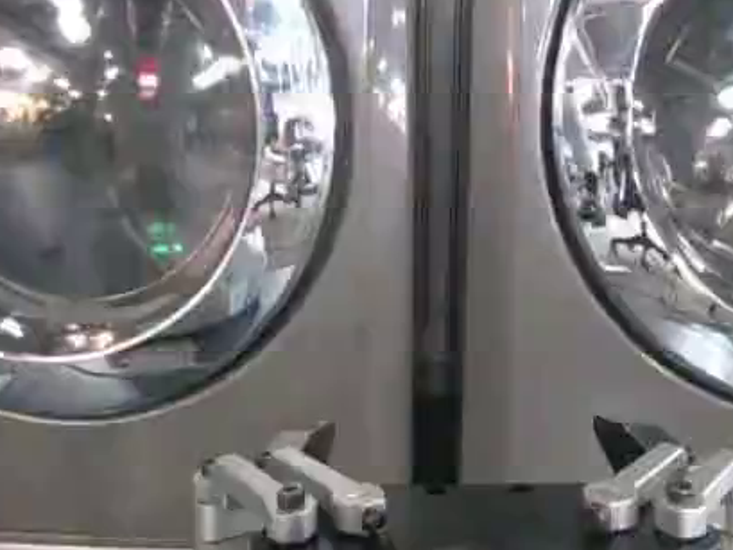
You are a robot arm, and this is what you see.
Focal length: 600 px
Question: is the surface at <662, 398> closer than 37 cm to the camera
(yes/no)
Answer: no

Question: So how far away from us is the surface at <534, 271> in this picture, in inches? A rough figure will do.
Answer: 22 in

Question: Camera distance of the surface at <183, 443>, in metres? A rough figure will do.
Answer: 0.68 m

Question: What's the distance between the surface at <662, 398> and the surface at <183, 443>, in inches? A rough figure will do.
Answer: 20 in

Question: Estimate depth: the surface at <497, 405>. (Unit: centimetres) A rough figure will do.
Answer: 59 cm

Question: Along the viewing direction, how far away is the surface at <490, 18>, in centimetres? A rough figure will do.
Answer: 53 cm

